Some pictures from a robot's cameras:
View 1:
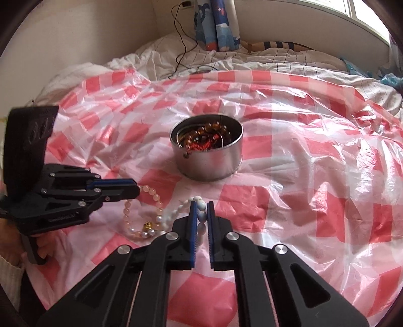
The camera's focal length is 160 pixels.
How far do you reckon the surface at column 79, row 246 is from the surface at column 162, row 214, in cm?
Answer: 13.1
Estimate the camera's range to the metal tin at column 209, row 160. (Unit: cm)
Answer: 17.9
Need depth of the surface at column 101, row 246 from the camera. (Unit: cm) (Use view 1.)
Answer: 14.8
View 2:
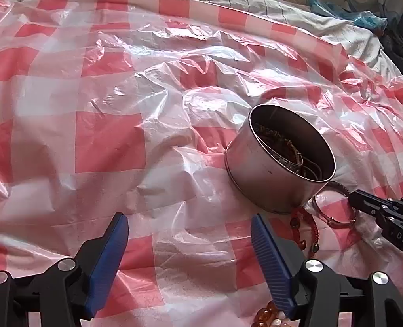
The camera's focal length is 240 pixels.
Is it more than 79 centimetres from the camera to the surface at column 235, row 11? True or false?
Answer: false
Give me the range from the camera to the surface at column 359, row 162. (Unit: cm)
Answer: 27.3
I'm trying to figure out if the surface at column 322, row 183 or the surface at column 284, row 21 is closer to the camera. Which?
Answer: surface at column 322, row 183
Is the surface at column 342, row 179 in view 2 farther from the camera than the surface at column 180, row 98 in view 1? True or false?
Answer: false
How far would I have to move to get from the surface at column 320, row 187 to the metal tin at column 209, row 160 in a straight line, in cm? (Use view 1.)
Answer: 13.8
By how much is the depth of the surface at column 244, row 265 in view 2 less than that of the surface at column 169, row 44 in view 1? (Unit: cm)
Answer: 44.1
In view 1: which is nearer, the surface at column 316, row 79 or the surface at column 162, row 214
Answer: surface at column 162, row 214
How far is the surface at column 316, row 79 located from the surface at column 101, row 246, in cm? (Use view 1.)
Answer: 57.8
